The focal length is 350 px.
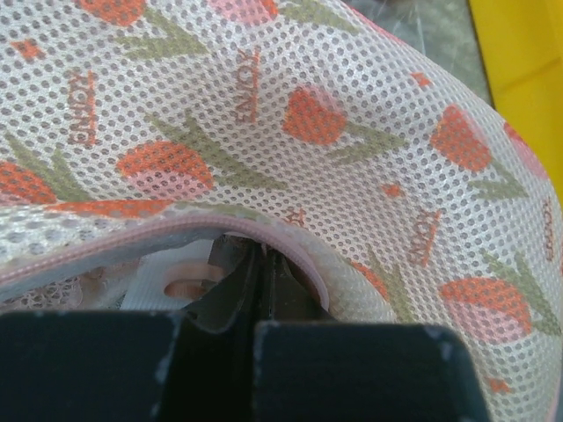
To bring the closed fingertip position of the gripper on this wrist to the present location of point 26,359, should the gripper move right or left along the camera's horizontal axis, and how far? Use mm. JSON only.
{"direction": "left", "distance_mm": 17}

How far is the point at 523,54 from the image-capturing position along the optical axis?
22.0 cm

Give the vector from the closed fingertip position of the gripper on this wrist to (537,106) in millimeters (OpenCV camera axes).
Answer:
(169, -85, 66)

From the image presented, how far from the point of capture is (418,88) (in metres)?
0.126

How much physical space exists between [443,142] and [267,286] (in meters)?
0.084

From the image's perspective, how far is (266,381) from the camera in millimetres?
30

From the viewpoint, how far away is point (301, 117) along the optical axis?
132mm

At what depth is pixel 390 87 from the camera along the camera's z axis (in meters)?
0.125

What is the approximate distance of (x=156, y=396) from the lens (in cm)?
3.2

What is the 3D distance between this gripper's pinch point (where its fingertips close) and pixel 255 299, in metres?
0.060

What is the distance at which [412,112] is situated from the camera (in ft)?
0.412

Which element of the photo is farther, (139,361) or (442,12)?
(442,12)

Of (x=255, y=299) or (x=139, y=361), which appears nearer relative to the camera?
(x=139, y=361)

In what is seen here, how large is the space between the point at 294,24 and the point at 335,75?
0.078 ft

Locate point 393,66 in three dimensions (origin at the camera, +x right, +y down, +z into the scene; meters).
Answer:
(0.042, -0.055, 0.127)

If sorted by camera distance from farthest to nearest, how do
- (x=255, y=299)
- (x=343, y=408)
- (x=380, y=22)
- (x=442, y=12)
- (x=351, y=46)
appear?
1. (x=442, y=12)
2. (x=380, y=22)
3. (x=351, y=46)
4. (x=255, y=299)
5. (x=343, y=408)

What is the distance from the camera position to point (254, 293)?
94 millimetres

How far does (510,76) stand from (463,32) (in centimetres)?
4.8

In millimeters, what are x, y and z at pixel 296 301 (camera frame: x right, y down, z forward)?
(4, 22, 86)

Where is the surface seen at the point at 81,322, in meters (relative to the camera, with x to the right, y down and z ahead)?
(-0.019, 0.011, 0.033)

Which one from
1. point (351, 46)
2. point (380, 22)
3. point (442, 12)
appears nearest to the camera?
point (351, 46)

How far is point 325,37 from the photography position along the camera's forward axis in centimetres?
12.7

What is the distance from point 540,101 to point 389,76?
0.152 m

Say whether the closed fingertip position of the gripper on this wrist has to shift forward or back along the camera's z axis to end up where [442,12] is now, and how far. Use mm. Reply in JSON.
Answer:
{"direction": "forward", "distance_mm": 91}

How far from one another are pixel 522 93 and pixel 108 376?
10.87 inches

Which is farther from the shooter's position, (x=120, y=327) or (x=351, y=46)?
(x=351, y=46)
